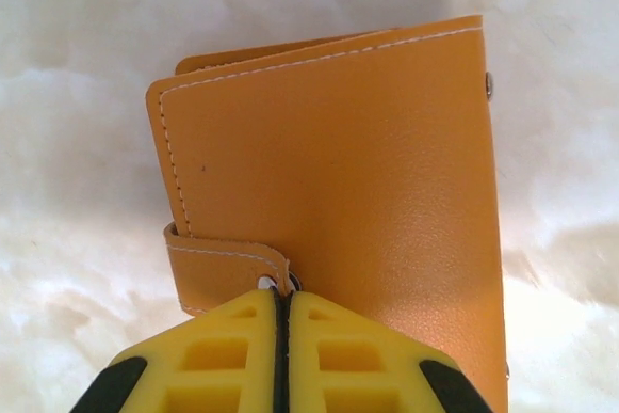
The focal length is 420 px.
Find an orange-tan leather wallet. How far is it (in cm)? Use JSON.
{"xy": [325, 160], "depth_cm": 9.0}
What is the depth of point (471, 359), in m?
0.100
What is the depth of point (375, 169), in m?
0.089
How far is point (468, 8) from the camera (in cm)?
10.1
